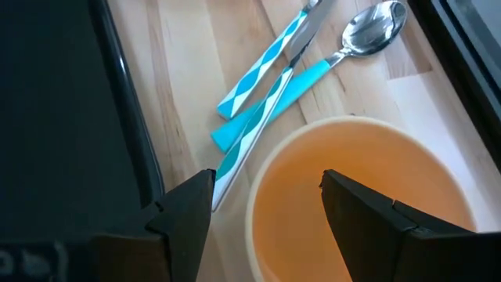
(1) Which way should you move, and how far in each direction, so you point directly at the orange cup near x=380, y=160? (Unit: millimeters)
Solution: 49 millimetres to the right / 6 millimetres up
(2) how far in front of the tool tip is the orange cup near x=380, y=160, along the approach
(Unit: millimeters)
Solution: 10 millimetres
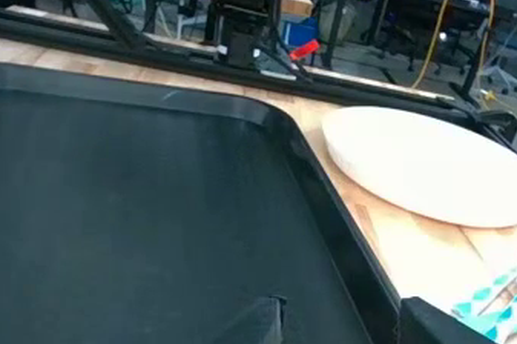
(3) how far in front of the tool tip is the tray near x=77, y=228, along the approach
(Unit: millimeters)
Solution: 224 millimetres
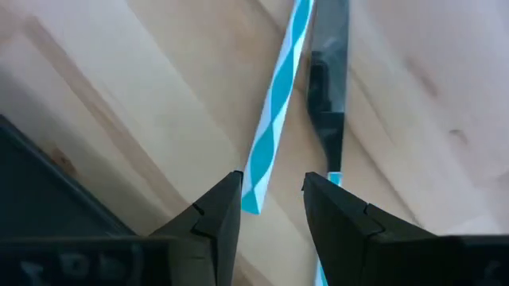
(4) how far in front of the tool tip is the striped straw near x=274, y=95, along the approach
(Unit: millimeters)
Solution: 30 millimetres
